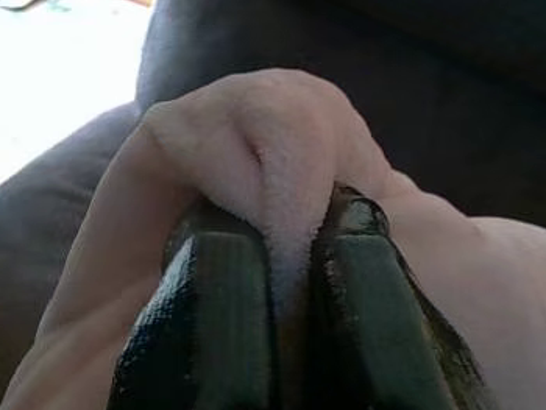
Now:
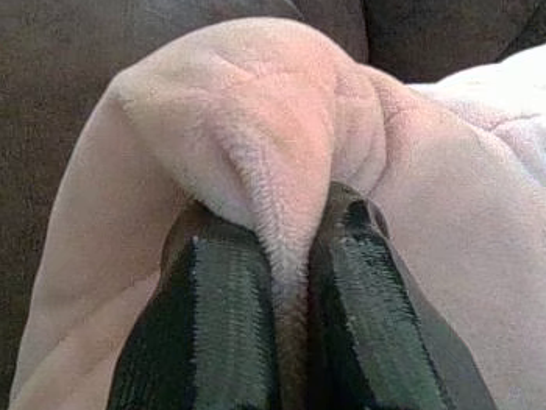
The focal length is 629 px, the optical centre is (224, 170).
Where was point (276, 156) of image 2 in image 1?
moved
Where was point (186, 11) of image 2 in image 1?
hidden
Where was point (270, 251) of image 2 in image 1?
moved
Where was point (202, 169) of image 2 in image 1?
moved
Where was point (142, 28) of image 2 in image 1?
hidden
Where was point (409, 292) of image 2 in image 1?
on the gripper
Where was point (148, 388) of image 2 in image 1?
on the gripper
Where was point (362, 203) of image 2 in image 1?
on the gripper
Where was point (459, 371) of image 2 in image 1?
on the gripper
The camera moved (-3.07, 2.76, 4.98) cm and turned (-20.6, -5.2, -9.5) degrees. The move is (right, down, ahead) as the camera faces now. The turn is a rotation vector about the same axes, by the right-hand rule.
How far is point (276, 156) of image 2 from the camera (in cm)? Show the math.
Same point in image 1: it moved, so can't triangulate
Estimated depth: about 7.7 cm
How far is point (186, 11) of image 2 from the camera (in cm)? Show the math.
Same point in image 1: hidden, so can't triangulate
Estimated depth: about 36.3 cm
